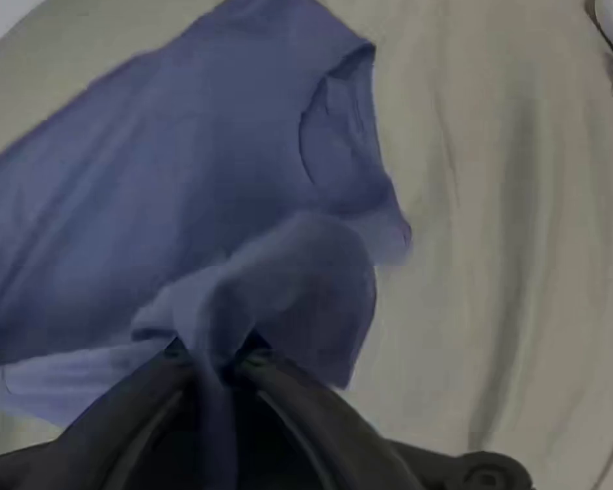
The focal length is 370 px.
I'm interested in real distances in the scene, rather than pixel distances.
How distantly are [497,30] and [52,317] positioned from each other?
0.515m

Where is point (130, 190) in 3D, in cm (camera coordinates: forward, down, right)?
(33.2, -5.1, -17.3)

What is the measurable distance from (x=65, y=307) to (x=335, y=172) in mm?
285

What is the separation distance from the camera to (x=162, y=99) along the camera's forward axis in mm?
355

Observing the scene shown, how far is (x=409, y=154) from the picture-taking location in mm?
271

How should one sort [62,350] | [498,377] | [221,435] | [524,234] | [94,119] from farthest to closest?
1. [94,119]
2. [62,350]
3. [524,234]
4. [498,377]
5. [221,435]

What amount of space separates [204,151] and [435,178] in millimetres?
201

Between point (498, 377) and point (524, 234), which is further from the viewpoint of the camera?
point (524, 234)

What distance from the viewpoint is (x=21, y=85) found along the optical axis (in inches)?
20.62

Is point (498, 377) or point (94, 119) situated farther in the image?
point (94, 119)

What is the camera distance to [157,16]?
1.427 ft

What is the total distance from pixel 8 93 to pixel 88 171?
0.463 meters

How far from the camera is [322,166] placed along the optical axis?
287 millimetres

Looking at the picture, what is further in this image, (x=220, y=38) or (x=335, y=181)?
(x=220, y=38)

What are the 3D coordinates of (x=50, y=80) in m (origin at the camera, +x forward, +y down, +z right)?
(0.480, -0.277, -0.433)

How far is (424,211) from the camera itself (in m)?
0.256

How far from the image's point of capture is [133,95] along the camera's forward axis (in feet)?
1.223

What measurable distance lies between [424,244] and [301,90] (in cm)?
17.3

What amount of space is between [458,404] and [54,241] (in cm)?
40.5

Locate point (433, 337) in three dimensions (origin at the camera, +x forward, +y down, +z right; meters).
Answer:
(0.230, 0.060, 0.083)

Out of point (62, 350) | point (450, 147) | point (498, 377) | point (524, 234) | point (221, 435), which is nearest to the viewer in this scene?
point (221, 435)

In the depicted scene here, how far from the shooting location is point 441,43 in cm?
29.3

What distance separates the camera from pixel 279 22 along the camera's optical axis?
1.131 ft
